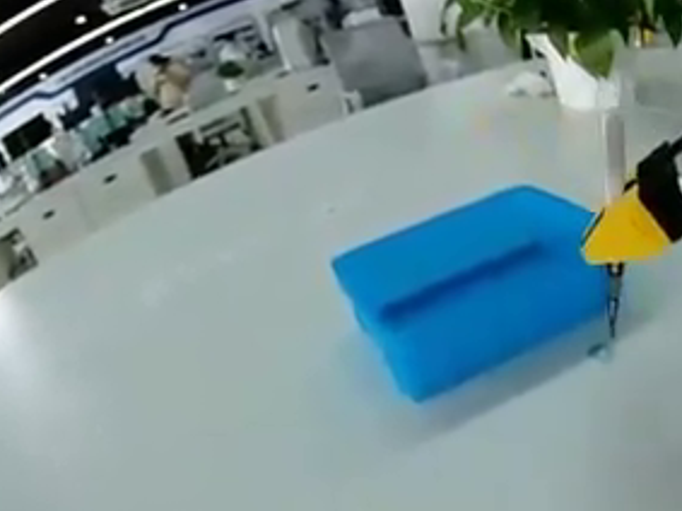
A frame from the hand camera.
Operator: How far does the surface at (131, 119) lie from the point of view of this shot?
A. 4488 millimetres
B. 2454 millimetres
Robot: A.
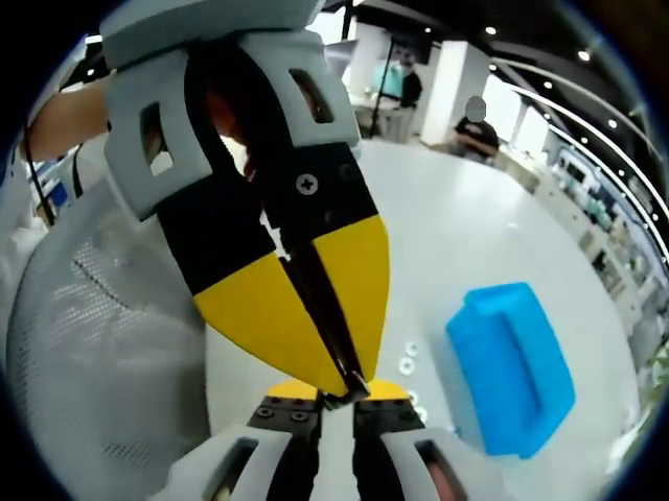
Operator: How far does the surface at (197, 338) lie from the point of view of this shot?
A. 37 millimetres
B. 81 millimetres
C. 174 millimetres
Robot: C.
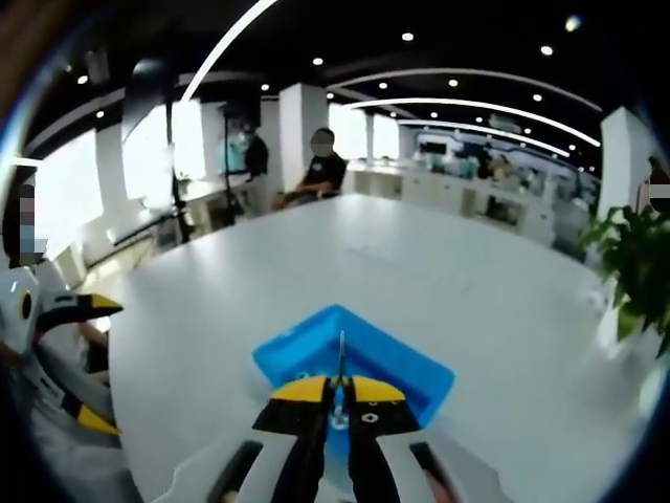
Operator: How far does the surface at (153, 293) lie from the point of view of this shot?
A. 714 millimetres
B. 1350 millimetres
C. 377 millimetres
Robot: C.
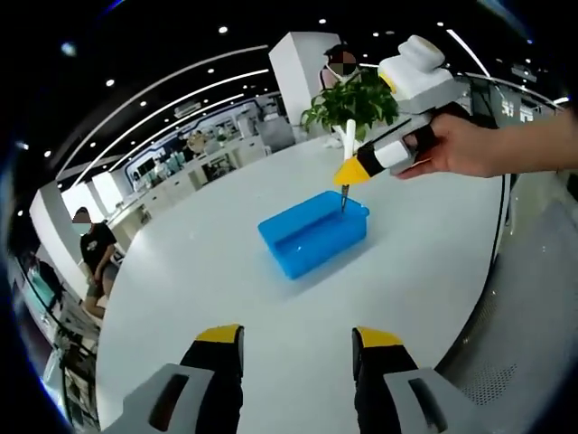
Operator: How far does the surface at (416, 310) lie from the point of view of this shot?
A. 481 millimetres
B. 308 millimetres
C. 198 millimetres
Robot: C.
